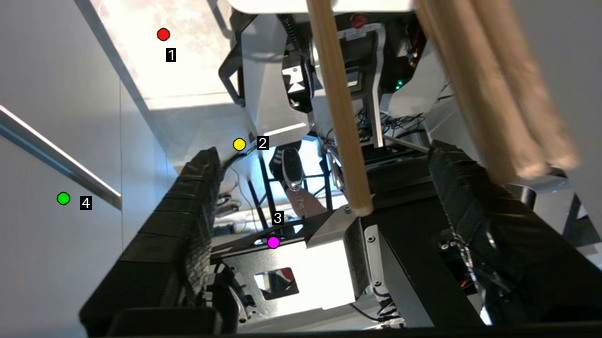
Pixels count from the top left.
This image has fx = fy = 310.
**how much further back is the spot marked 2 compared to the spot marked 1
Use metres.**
Around 0.580 meters.

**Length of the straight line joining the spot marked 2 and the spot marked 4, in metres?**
Around 0.933 meters.

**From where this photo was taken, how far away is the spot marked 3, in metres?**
Around 0.406 meters.

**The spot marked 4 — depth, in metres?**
Around 0.432 meters.

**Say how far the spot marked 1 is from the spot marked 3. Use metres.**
Around 0.649 meters.

